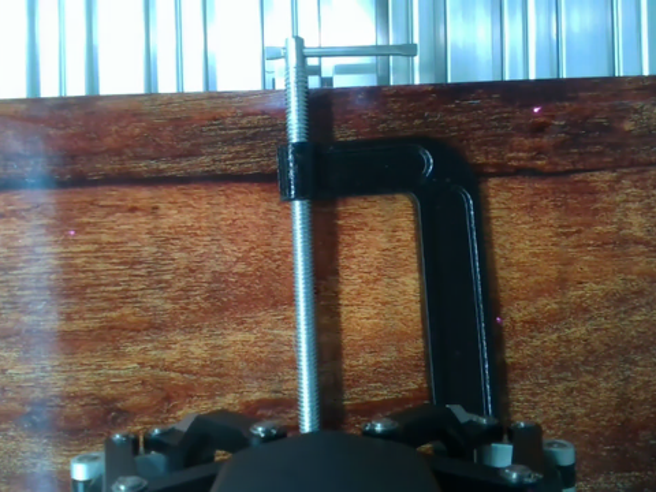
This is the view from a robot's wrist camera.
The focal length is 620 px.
From the look of it, the spot at column 4, row 299 is 424 millimetres from the camera.
The camera is separated from the spot at column 23, row 192 by 424 millimetres.
The distance between the camera and the spot at column 23, row 295 comes out to 424 millimetres.
The spot at column 55, row 153 is at a depth of 424 millimetres.
